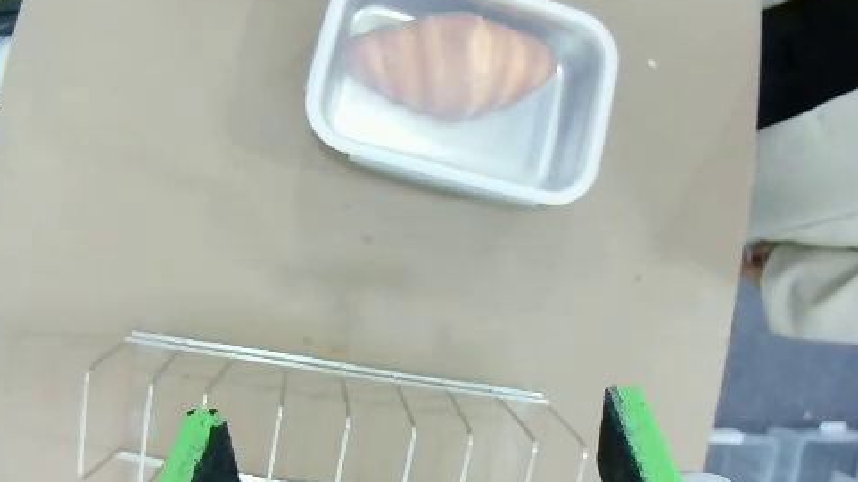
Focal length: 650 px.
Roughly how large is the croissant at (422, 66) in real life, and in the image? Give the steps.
Physical size ≈ 14.3 cm
Edges: (348, 66), (555, 66)
Apparent size = 555 - 348 = 207 px
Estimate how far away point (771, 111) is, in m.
0.545
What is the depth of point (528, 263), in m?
0.473
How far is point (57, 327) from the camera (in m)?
0.415
